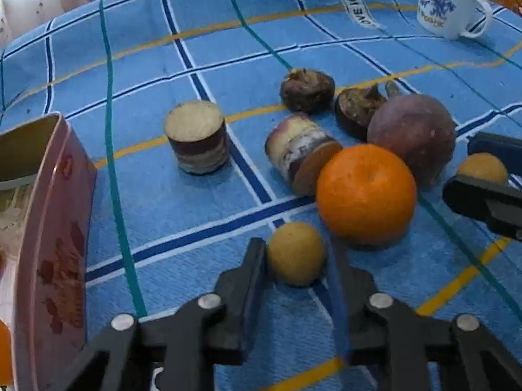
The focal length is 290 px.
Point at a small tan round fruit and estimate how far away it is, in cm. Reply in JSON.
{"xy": [297, 253], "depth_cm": 10.9}
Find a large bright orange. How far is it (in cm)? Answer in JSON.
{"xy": [366, 194], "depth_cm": 11.3}
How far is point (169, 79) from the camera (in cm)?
22.1
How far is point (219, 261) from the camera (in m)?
0.124
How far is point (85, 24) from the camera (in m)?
0.234
